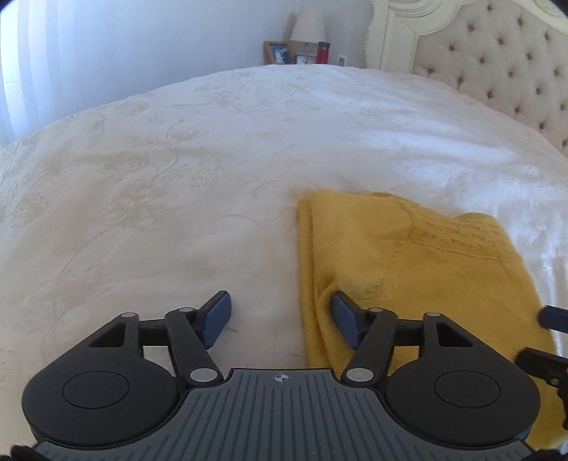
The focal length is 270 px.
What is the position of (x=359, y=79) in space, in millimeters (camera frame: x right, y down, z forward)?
(222, -439, 625)

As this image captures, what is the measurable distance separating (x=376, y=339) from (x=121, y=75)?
122.7 cm

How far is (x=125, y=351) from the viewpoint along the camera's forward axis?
0.064m

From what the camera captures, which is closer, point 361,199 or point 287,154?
point 361,199

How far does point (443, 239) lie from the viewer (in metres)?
0.173

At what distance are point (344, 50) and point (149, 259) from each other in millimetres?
1636

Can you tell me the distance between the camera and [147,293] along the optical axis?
149 mm

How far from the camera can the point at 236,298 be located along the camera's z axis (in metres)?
0.155

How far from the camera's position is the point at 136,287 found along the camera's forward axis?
150mm

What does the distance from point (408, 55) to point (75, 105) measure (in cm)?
155.7

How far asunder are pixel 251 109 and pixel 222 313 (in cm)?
34.4

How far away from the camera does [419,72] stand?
1.007 m

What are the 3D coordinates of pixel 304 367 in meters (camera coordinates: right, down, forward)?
(0.012, 0.068, 0.124)

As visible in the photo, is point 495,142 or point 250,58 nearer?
point 495,142

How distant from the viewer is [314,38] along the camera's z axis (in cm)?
116.1

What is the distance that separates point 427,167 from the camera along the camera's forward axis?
0.304m

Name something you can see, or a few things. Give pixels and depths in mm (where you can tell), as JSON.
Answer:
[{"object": "tufted cream headboard", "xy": [514, 70]}, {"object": "white bedspread", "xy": [177, 177], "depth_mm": 235}, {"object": "mustard-yellow knitted garment", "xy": [408, 255], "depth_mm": 163}]
